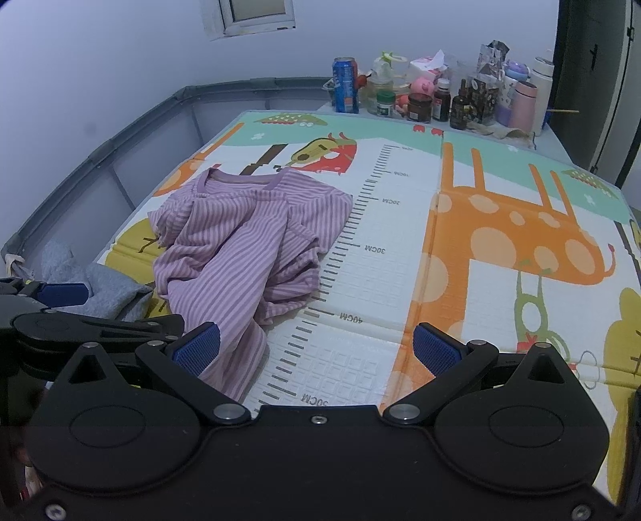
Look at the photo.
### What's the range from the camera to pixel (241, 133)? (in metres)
0.763 meters.

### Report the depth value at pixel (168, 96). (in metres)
The camera is 1.561 meters from pixel (168, 96).

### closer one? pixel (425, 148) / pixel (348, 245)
Pixel (348, 245) is closest.

